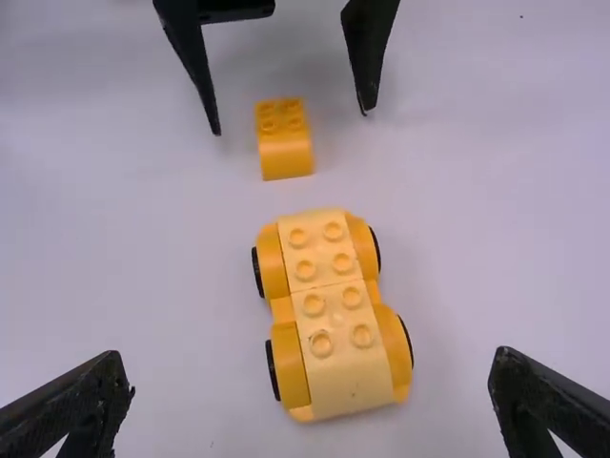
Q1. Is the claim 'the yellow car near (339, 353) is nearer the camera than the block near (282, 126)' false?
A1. no

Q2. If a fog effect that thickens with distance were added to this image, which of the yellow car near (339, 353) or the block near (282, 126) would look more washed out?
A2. the block

